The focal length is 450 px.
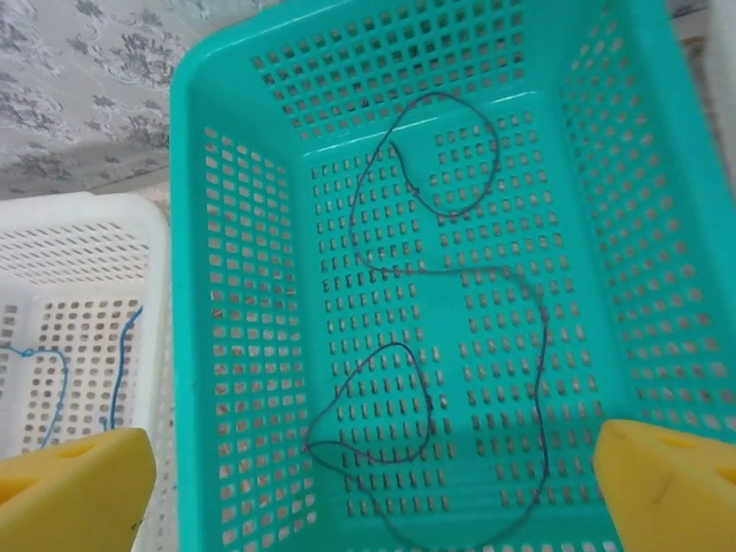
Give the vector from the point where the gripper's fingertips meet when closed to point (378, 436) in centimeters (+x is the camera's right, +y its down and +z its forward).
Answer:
(0.5, 7.1, 20.4)

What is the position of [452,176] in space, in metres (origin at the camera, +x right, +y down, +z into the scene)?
(0.059, -0.071, 0.317)

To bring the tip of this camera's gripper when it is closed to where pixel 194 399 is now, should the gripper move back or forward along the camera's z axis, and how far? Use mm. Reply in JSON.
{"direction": "forward", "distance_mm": 134}

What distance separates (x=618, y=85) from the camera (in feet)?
0.732

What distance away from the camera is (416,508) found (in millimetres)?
283

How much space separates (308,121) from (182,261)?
0.485ft

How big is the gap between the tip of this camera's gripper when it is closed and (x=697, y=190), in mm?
173

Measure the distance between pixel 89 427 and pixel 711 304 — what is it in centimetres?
42.2

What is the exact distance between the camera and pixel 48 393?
1.262 feet

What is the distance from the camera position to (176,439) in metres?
0.225

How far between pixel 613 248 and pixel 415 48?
17.4cm

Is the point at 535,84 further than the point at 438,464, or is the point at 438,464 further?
the point at 535,84

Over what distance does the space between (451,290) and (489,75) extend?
0.482ft

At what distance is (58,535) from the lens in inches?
2.67

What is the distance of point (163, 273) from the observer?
25.0 cm

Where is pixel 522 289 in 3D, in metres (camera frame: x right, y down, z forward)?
(0.099, 0.008, 0.290)

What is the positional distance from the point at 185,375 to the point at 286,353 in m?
0.078

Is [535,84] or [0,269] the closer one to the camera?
[535,84]

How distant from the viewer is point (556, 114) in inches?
11.76

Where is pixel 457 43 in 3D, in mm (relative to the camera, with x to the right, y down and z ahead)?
(55, -146, 278)

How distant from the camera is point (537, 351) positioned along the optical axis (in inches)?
10.98

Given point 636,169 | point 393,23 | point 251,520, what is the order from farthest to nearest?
point 393,23 > point 251,520 > point 636,169

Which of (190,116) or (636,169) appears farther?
(190,116)

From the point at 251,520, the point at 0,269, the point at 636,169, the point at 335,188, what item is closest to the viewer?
the point at 636,169

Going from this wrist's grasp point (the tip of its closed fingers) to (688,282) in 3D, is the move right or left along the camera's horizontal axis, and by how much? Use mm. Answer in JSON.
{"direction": "right", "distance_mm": 137}

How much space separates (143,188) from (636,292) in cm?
40.7

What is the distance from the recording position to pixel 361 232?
32.8cm
